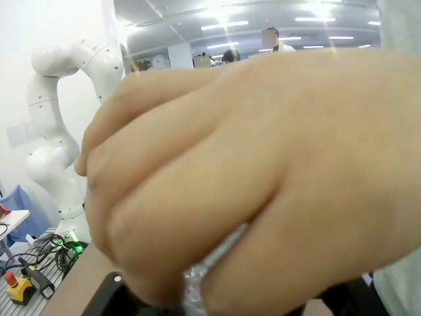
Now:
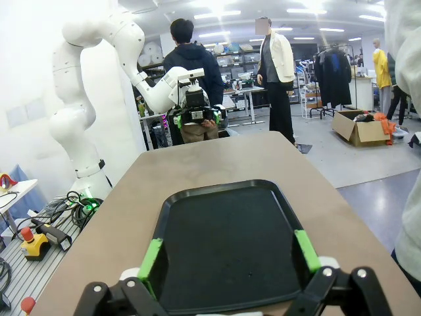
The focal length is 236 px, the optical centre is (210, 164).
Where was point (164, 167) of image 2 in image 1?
hidden
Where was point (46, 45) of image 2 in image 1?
hidden
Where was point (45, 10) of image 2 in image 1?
[41, 26]
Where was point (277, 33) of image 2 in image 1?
[285, 44]
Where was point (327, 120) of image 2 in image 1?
hidden
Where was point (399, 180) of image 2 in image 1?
hidden
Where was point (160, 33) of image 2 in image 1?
[167, 45]
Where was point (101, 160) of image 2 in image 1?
[85, 201]
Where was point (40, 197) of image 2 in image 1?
[43, 217]
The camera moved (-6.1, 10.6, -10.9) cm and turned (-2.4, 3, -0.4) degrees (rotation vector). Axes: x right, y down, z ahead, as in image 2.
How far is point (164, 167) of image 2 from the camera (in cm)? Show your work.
Same point in image 1: hidden, so can't triangulate
Depth ≈ 77.5 cm
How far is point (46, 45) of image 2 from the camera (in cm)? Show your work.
Same point in image 1: hidden, so can't triangulate
Depth ≈ 148.6 cm
